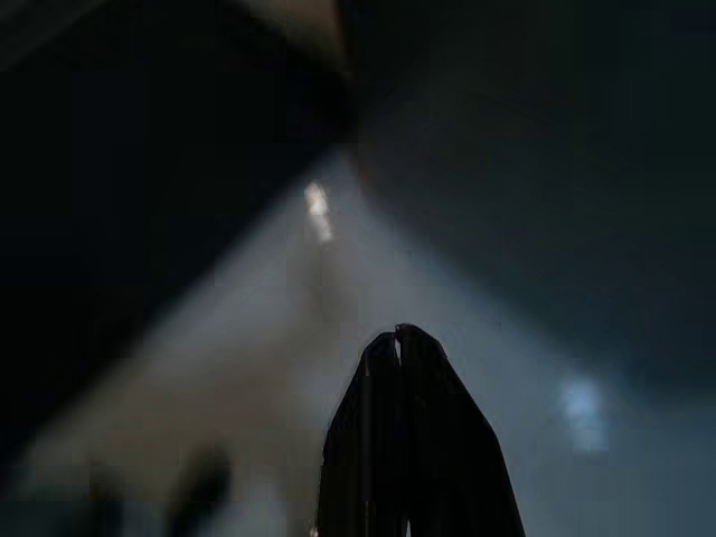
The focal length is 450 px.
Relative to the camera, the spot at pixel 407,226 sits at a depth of 843 mm.
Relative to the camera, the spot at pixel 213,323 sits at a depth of 833 mm.
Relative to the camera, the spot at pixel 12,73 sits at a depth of 865 mm.
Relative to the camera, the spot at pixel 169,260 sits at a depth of 884 mm.
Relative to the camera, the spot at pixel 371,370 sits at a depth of 90 mm.
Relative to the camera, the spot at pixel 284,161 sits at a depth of 909 mm.
